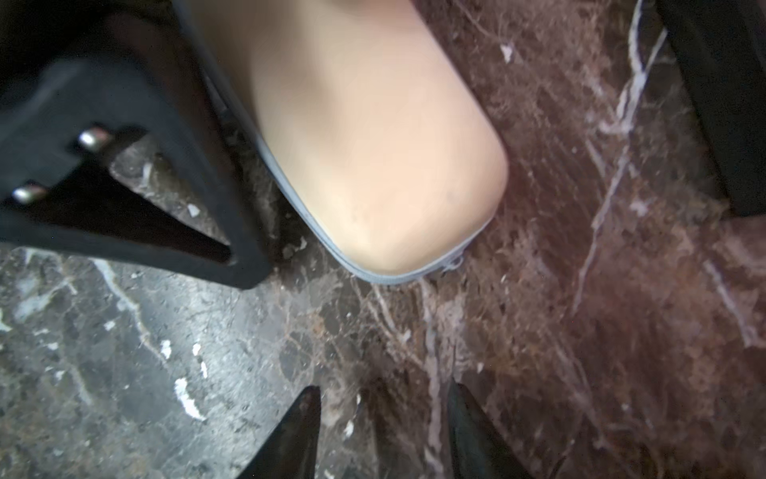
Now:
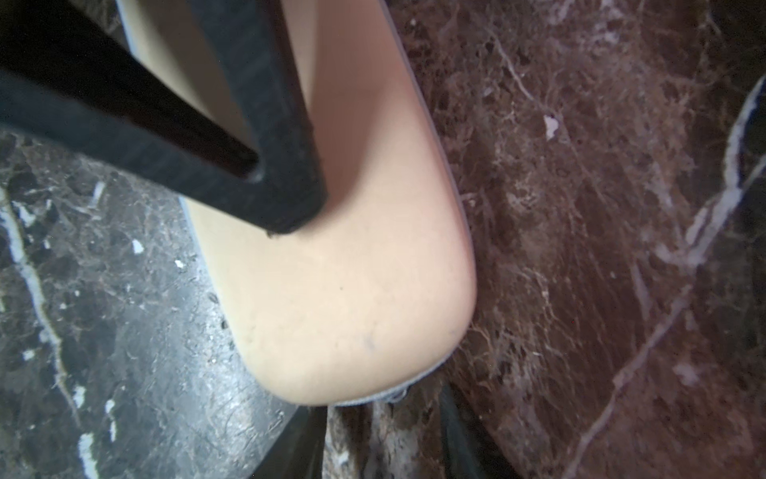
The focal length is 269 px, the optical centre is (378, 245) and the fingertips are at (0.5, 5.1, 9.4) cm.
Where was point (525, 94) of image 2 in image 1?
[483, 32]
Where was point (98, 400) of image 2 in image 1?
[185, 347]
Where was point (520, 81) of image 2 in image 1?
[477, 23]
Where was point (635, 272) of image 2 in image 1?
[589, 145]
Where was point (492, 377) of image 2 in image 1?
[506, 244]
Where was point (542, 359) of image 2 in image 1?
[539, 222]
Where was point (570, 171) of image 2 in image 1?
[527, 82]
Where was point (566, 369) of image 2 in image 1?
[557, 225]
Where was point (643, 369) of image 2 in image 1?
[610, 212]
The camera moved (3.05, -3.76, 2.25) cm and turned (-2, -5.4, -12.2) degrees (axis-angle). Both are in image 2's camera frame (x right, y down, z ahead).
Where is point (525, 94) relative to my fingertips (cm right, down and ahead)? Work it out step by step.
In image 1: (483, 32)
Lens distortion: small, but non-square pixels can throw off triangulation
Depth ≈ 11.2 cm
Right of the camera ≈ 6.1 cm
Down from the camera ≈ -5.9 cm
From the fingertips = (right, down, depth) - fingertips = (6.1, -5.9, 11.2) - (0.5, 5.1, 9.4) = (5.6, -11.0, 1.8) cm
Is that point where the fingertips would close? no
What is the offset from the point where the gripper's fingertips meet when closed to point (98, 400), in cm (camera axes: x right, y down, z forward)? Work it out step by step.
In image 1: (185, 347)
Lens distortion: small
Corrected for the turn = (185, 347) rotated by (2, 5.4, 12.2) degrees = (208, 293)
Disparity in x = 208 - 98 = 110 px
Pixels from centre = 208 - 378 = -170 px
Depth = (focal length * move right - pixels from centre * move ahead) / disparity = (269 * 3.05 - (-170) * 2.25) / 110 = (820.45 - (-382.5)) / 110 = 1202.95 / 110 = 10.9 cm
Right of the camera ≈ -11.4 cm
Down from the camera ≈ 5.9 cm
From the fingertips = (right, down, depth) - fingertips = (-11.4, 5.9, 10.9) - (0.5, 5.1, 9.4) = (-11.9, 0.8, 1.5) cm
Is that point where the fingertips would close? no
